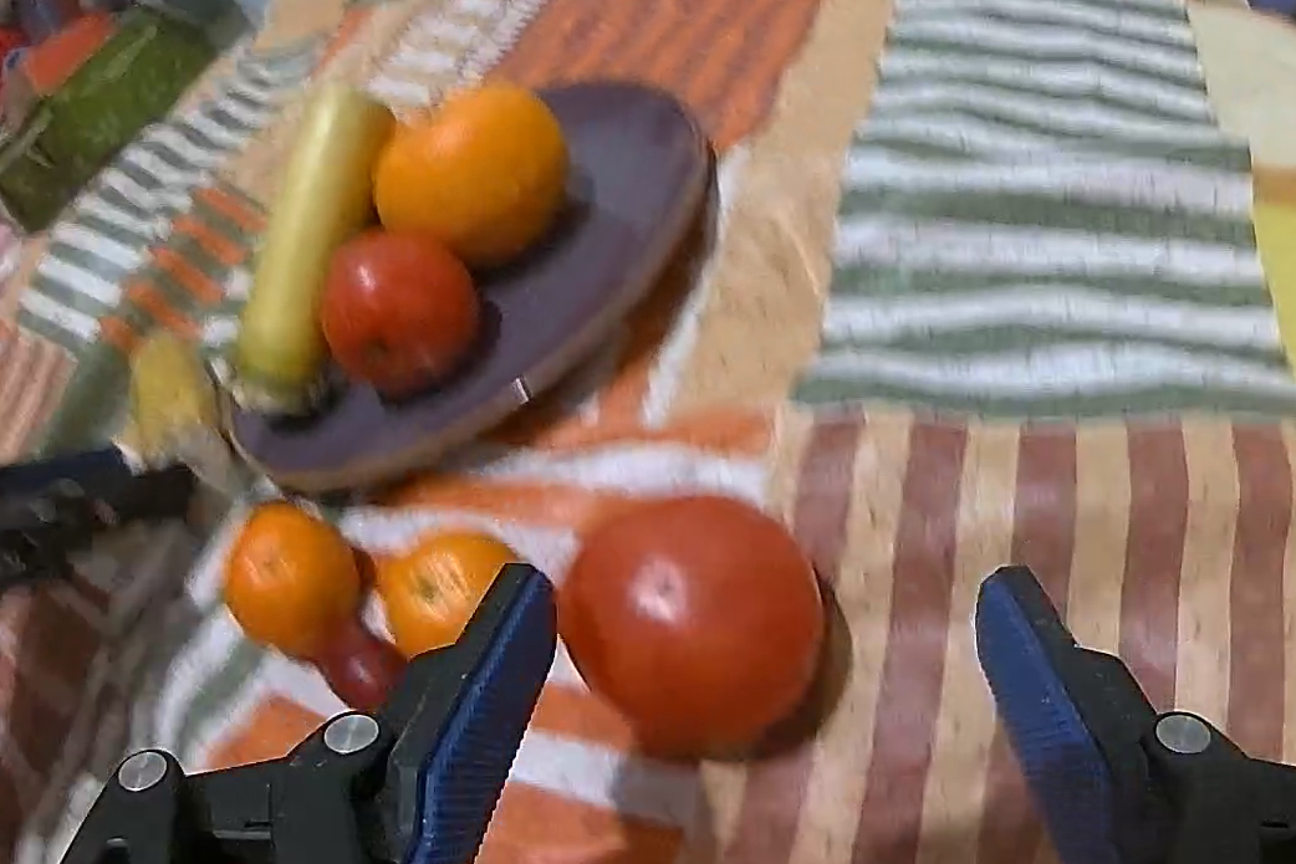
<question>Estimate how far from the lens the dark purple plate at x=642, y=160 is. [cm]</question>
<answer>24.6 centimetres.</answer>
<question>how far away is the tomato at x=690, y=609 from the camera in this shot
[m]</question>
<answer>0.122 metres.</answer>
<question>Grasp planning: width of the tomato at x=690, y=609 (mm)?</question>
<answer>43 millimetres.</answer>
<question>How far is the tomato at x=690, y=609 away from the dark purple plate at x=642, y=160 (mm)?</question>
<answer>169 millimetres.</answer>
